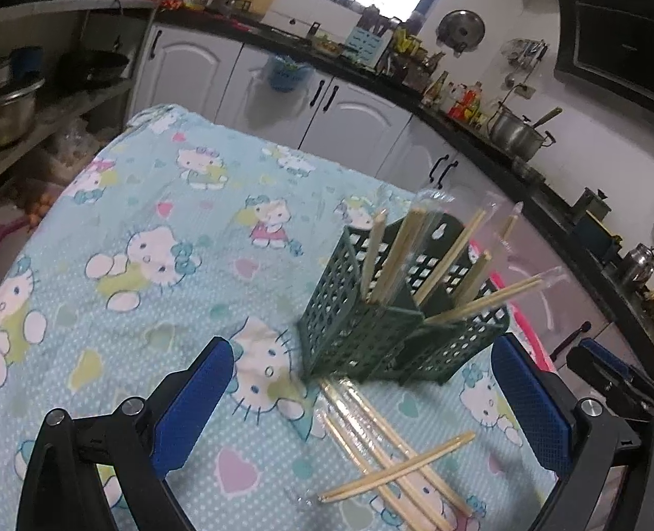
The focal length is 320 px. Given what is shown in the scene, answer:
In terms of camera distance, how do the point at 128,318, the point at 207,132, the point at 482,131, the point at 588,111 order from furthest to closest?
1. the point at 482,131
2. the point at 588,111
3. the point at 207,132
4. the point at 128,318

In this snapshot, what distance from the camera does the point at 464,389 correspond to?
33.8 cm

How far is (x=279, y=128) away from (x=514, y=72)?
1.394m

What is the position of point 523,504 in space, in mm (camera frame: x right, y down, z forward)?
(206, 269, 224)

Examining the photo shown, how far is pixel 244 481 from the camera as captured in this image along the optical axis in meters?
0.182

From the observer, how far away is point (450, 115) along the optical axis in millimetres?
1458

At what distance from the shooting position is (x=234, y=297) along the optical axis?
0.304 m

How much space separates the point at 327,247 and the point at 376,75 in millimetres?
1467

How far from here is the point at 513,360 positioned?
0.307 feet

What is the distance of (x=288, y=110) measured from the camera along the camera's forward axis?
123.1 cm

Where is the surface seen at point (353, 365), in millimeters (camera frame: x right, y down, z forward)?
(23, 91, 279)

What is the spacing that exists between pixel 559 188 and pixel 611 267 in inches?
23.17

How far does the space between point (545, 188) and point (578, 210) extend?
13.43 inches

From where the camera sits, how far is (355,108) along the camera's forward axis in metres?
1.257

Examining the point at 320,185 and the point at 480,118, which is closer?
the point at 320,185

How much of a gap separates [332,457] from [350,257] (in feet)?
0.529

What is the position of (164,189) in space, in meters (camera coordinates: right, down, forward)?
(-0.217, -0.097, 0.373)

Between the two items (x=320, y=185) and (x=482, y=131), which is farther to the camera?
(x=482, y=131)

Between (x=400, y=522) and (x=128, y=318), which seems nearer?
(x=400, y=522)

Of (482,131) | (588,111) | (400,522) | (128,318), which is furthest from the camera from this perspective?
(482,131)

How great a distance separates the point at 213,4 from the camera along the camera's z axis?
1.144m

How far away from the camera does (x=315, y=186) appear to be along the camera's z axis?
1.840ft

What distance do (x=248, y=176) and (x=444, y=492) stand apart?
49.7cm
